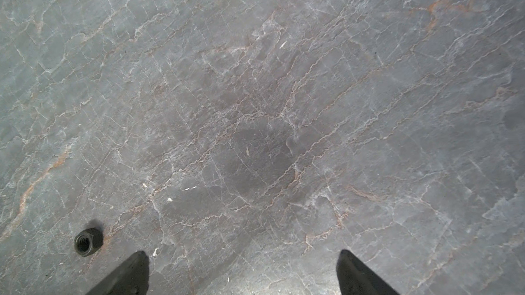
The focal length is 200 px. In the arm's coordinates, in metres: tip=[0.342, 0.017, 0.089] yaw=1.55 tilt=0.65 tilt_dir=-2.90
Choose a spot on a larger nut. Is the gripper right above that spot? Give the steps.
Larger nut: pixel (89, 240)
Going straight down, the gripper lands at: (257, 230)
Offset right in the image ≈ -0.166 m
Offset up in the image ≈ -0.013 m
Image right, in the arm's axes = (cos(yaw), sin(yaw)) = (cos(1.55), sin(1.55)) = (0.021, 1.000)
Image up, in the arm's axes = (-sin(yaw), cos(yaw)) = (-1.000, 0.021)
Move = offset right × image right + offset up × image up = -0.166 × (0.021, 1.000) + (-0.013) × (-1.000, 0.021) = (0.010, -0.166) m
New position = tip + move = (0.342, 0.017) + (0.010, -0.166) = (0.352, -0.149) m
Length of the move = √(0.010² + (-0.166)²) = 0.166 m
Lined up (within 0.02 m)? 0.166 ≥ 0.02, so no
